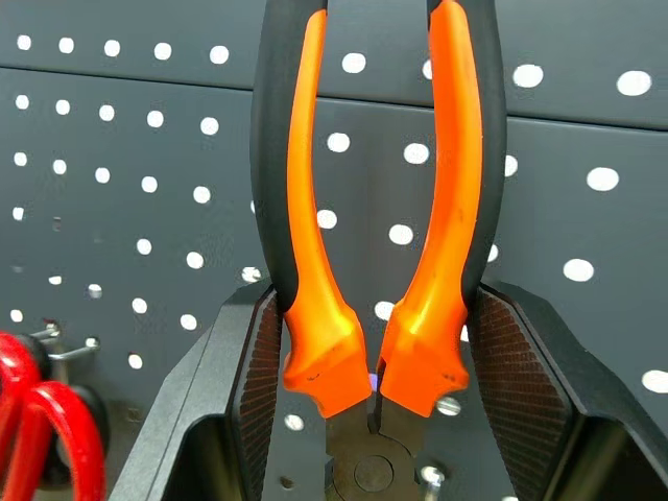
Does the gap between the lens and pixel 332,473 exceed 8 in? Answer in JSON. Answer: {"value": false}
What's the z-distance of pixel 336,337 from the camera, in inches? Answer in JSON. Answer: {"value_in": 3.3}
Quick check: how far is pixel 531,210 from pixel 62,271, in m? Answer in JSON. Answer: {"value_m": 0.179}
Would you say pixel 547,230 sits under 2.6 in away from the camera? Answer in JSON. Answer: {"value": false}
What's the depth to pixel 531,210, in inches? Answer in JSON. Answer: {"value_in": 4.6}
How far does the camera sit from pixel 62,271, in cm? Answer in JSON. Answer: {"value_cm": 17.1}
